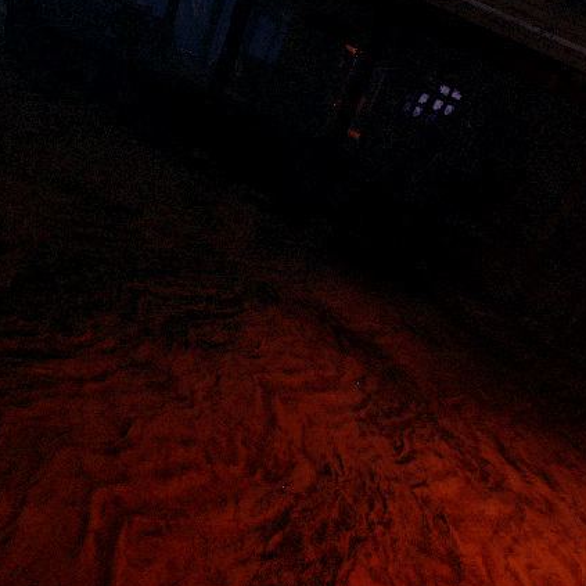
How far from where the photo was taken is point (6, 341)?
286 cm

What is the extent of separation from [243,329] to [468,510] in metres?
2.23

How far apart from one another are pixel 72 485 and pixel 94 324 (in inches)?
52.3

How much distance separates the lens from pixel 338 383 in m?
3.86

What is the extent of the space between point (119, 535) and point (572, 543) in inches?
123

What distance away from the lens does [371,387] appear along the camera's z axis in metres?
3.97

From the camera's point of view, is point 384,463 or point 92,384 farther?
point 384,463

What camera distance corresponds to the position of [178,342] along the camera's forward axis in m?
3.50

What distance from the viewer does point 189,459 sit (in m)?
2.63

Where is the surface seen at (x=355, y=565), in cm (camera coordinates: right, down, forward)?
(35, 146, 244)

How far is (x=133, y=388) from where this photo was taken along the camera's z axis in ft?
9.69

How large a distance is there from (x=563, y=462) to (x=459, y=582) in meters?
2.24

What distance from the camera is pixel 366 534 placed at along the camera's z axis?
2638 millimetres

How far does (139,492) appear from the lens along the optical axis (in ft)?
7.74

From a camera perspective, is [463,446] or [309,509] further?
[463,446]

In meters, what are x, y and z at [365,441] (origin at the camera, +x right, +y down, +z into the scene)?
(0.55, 1.09, 3.33)

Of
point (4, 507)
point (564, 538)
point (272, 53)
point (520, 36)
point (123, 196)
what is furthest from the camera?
point (272, 53)

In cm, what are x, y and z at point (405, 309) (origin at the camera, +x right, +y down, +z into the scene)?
(151, 21, 582)

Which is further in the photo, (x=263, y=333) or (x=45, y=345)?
(x=263, y=333)

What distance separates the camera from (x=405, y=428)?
11.9 ft

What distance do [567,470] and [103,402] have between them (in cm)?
398

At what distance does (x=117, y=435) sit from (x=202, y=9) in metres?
24.9

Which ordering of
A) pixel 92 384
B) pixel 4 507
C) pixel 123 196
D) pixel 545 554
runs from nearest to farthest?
pixel 4 507 → pixel 92 384 → pixel 545 554 → pixel 123 196
